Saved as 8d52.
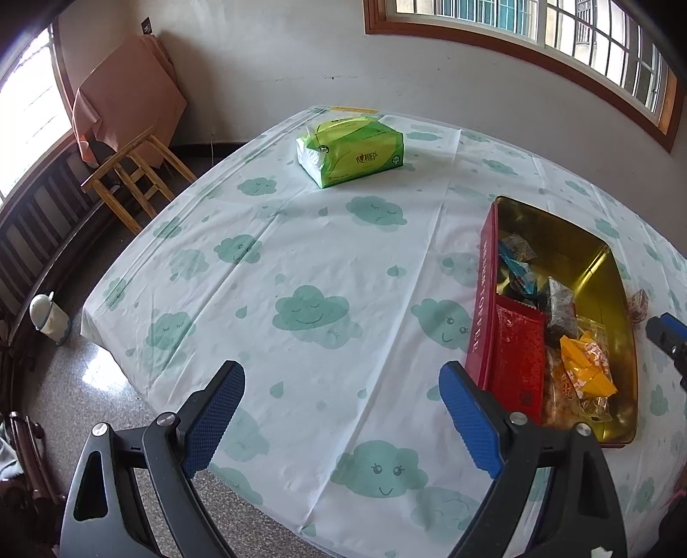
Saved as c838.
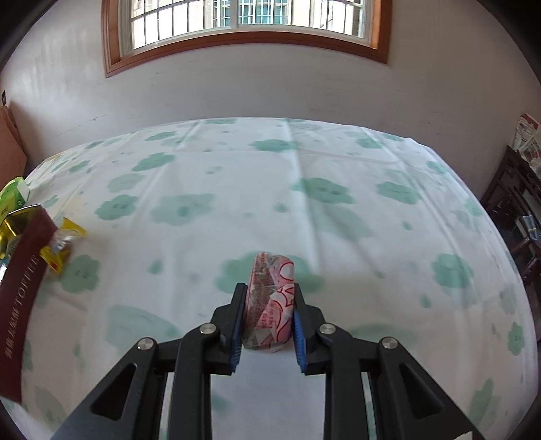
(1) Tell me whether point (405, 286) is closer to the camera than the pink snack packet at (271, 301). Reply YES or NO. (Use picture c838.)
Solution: NO.
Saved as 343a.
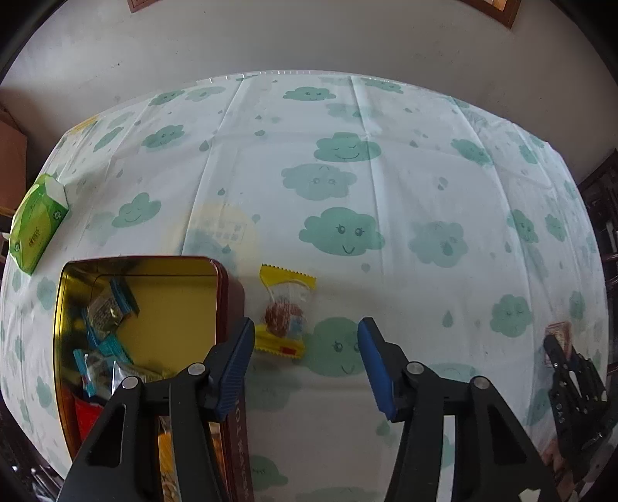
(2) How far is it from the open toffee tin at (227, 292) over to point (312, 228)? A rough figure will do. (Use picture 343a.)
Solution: 4 inches.
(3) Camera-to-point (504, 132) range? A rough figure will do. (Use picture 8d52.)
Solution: 34 inches.
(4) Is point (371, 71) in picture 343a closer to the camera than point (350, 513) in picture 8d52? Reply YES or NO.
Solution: NO.
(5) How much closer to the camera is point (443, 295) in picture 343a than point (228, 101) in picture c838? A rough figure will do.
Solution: 28 inches.
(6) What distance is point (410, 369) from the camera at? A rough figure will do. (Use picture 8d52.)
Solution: 8 inches.
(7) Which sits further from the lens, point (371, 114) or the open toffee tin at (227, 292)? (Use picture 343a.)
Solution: Point (371, 114).
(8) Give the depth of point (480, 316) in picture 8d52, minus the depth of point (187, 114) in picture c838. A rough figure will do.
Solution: -29 inches.
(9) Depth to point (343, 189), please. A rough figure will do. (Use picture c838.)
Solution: 9 inches.
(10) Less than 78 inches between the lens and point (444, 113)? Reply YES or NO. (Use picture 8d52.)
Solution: YES.
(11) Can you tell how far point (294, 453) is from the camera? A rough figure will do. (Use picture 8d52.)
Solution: 7 inches.
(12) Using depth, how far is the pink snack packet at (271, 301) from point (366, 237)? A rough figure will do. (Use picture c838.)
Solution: 5 inches.
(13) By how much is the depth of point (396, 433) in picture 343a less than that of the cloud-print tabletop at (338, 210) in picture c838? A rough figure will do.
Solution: 2 inches.
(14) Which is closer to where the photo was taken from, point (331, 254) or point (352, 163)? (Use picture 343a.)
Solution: Point (331, 254).
